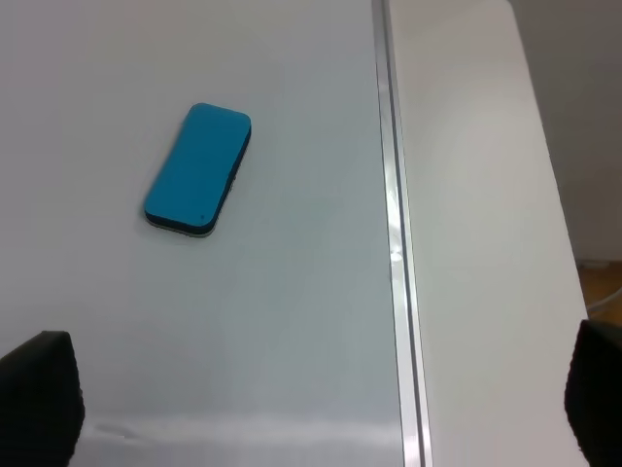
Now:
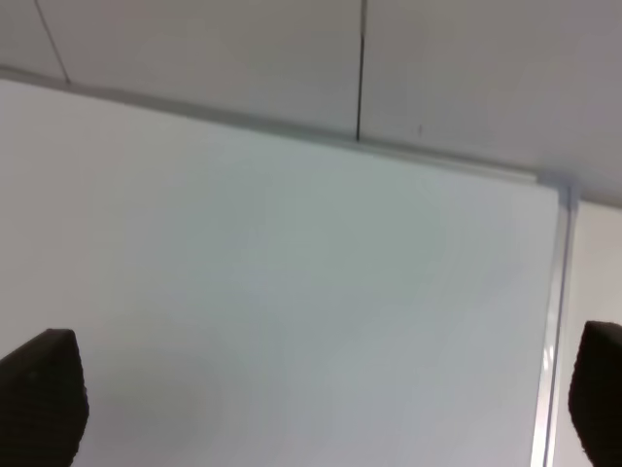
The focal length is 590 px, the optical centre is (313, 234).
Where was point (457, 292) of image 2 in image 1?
[283, 86]
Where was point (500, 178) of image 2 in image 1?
out of view
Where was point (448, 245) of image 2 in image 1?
[266, 41]
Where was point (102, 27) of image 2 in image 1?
out of view
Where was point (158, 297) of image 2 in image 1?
out of view
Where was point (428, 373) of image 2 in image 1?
[265, 168]
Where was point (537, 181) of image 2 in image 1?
out of view
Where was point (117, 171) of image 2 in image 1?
out of view
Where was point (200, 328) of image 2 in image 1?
out of view
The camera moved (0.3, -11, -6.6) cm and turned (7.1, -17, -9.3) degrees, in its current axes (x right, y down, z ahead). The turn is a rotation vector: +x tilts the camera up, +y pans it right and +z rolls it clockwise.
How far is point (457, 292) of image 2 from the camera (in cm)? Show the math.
Match in image 1: (283, 86)
Lens distortion: small
Corrected for the turn = (283, 86) rotated by (-7.1, 17, 9.3) degrees = (478, 170)
Disparity in y = 170 − 292 = -122 px
Pixels from centre = 170 − 234 = -64 px
Depth = (focal length × move down − pixels from centre × move ahead) ÷ disparity = (590 × (-11) − (-64) × (-6.6)) ÷ (-122) = (-6490 − 422.4) ÷ (-122) = -6912.4 ÷ (-122) = 56.7 cm
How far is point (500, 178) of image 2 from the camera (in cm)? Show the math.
Match in image 1: out of view, so can't triangulate
Depth ≈ 63.6 cm
